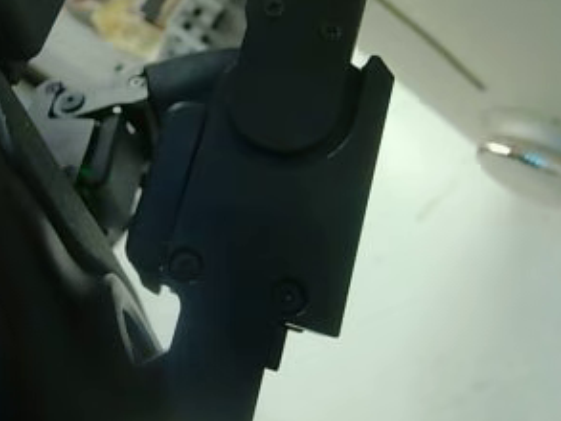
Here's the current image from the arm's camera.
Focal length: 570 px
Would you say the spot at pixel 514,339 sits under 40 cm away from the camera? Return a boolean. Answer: true
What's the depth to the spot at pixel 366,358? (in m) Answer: 0.259 m
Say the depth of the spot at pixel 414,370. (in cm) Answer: 23.5 cm
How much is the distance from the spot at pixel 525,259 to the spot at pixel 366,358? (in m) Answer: 0.075 m
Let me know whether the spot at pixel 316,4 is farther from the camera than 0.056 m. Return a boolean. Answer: true
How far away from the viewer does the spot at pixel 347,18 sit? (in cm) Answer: 8.1 cm
